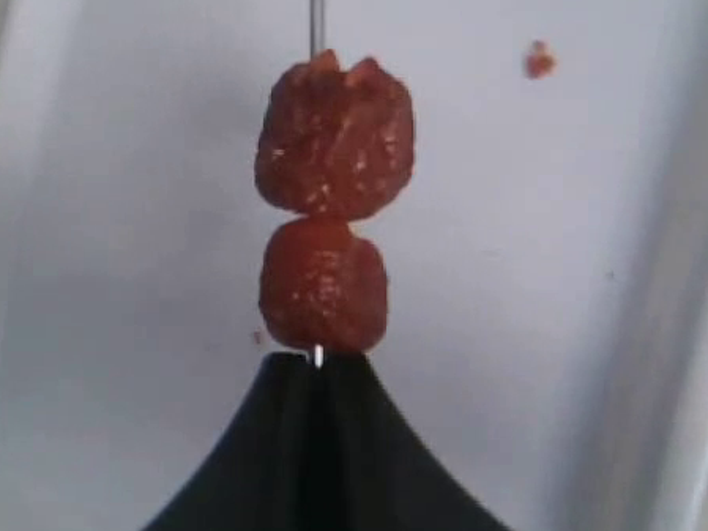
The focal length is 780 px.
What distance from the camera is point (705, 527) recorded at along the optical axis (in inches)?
5.35

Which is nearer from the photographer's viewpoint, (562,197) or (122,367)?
(562,197)

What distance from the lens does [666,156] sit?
13.8cm

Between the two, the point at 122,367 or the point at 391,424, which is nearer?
the point at 391,424

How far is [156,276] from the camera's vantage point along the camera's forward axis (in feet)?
0.635

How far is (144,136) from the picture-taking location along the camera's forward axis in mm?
196

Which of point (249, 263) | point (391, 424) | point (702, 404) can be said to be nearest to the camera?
point (391, 424)

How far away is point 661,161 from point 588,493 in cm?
5.9

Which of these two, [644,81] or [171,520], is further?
[644,81]

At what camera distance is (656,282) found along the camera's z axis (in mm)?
138

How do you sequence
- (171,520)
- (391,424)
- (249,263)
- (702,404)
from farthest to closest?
(249,263)
(702,404)
(391,424)
(171,520)

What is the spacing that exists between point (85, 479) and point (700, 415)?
0.482ft

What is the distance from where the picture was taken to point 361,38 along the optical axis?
0.546ft

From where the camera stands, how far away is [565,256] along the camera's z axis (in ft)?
0.478

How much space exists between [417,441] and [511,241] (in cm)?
6.7

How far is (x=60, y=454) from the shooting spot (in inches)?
8.18

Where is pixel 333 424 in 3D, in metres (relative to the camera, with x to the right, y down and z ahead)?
(-0.003, 0.019, 0.097)

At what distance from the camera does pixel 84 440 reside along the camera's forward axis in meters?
0.204

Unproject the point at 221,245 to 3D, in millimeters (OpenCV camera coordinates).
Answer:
(-32, -5, 184)

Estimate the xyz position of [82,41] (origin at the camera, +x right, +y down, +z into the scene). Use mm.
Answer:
(-75, -62, 208)

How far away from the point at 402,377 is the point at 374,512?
0.275 feet

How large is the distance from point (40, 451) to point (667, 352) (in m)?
0.160

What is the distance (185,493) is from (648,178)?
0.097 m
